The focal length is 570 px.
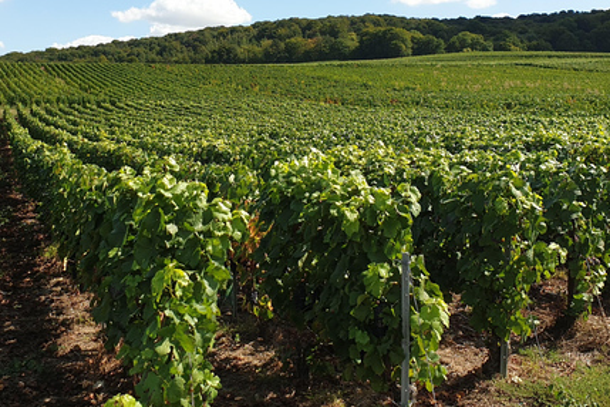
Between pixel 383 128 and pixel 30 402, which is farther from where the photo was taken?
pixel 383 128

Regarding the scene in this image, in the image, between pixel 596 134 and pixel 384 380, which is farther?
pixel 596 134

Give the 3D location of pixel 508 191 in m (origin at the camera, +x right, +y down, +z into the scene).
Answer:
(1.91, -0.13, 5.52)

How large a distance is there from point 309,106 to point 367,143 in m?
29.1

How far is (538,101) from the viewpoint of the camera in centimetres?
3955

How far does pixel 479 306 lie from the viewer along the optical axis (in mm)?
5769

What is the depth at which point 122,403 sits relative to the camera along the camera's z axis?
13.2 feet

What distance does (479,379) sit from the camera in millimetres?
6000

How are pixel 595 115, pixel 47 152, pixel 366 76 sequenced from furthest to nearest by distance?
1. pixel 366 76
2. pixel 595 115
3. pixel 47 152

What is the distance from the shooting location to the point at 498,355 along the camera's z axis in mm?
6102

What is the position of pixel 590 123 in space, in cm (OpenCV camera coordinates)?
(925, -266, 1896)

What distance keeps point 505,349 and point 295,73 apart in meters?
75.4

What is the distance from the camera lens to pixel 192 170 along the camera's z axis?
28.8ft

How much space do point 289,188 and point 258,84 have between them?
66.7m

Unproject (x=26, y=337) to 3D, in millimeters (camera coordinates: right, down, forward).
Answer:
(-3541, 1693, 7194)

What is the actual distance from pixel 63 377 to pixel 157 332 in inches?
104

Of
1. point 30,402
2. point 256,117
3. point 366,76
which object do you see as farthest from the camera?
point 366,76

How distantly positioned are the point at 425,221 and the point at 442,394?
5.83ft

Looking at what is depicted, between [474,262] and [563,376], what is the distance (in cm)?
152

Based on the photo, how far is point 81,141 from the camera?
19.8 metres

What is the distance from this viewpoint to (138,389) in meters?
4.14

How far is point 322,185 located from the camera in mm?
5623
